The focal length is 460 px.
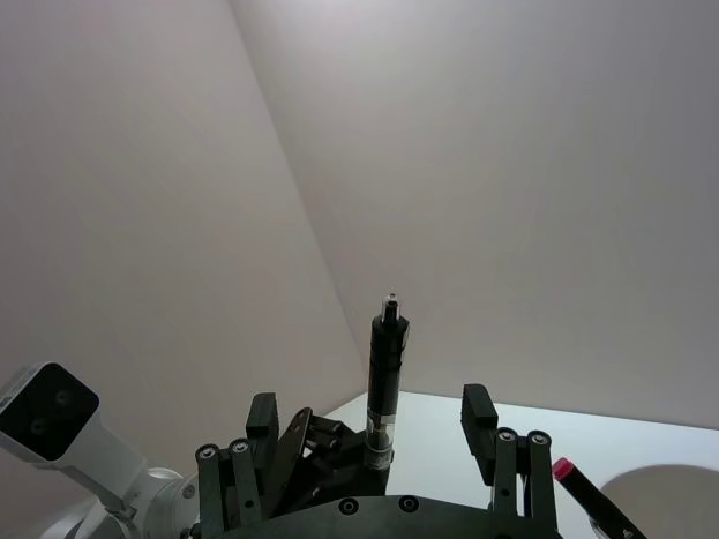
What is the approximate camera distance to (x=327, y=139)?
2.743 ft

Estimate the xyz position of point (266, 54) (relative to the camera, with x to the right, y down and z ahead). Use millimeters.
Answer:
(-185, -424, 892)

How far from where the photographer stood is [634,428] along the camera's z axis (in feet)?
1.735

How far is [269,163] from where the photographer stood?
87.0cm

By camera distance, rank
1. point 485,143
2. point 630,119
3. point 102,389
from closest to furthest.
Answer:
point 630,119
point 485,143
point 102,389

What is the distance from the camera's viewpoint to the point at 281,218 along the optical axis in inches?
34.78

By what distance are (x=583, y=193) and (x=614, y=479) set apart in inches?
12.40

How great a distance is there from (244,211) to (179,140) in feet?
0.530

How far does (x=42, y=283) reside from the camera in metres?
0.634

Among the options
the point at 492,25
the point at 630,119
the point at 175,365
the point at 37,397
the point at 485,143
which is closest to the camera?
the point at 37,397

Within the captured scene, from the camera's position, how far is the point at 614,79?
44.1 cm

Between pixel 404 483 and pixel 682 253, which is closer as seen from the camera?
pixel 682 253

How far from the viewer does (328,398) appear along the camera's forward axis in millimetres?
933

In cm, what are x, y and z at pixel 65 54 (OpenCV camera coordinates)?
(-43.4, -31.7, 66.1)

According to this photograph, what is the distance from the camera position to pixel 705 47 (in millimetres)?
380

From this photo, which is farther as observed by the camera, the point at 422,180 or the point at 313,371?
the point at 313,371

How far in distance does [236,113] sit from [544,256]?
23.26 inches

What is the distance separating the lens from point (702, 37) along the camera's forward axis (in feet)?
1.246

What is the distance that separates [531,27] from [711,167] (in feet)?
0.748

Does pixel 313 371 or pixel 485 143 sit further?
pixel 313 371

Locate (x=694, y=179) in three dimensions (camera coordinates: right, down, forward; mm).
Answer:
(310, -83, 418)

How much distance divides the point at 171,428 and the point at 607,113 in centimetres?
74.9

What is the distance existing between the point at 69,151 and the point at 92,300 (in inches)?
8.72
